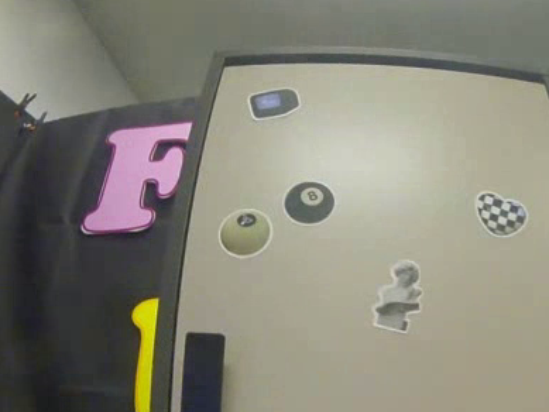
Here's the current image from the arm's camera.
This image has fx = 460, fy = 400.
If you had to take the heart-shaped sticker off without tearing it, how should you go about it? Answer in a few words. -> Peel slowly from one edge.
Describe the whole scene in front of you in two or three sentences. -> A light beige panel with a dark frame fills most of the view, and it is decorated with several stickers, including two pool balls, a checkered heart and a grey classical bust. To the left, a pink letter F and part of a yellow shape stand out against a black backdrop. A plain grey surface is visible above.
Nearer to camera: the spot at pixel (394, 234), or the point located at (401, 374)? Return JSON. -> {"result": "point located at (401, 374)"}
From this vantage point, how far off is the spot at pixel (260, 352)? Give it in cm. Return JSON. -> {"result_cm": 29.6}
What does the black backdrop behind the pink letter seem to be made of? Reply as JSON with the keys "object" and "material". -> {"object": "black backdrop", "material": "fabric or paper"}
